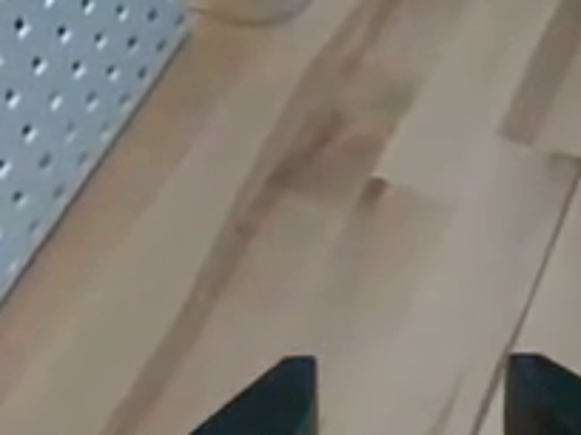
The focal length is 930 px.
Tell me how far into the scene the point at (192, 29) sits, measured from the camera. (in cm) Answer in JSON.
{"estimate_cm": 50}
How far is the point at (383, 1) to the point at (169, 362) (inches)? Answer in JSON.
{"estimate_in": 9}
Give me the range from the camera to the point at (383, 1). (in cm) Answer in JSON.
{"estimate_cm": 50}
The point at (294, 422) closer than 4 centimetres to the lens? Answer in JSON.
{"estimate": false}
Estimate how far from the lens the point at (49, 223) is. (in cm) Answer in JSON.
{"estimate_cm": 42}
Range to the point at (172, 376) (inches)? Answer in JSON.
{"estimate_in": 14}
